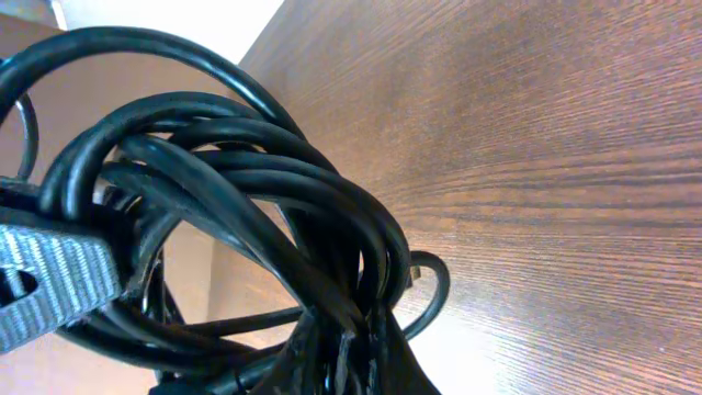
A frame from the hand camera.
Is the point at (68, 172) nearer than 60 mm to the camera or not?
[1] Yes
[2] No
2

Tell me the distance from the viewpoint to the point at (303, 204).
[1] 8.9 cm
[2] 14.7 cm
1

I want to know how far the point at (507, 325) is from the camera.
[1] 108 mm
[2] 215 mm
2

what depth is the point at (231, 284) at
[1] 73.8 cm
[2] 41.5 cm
1

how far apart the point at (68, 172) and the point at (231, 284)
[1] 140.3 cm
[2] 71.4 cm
2

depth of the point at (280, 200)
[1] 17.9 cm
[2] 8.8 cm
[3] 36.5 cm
2

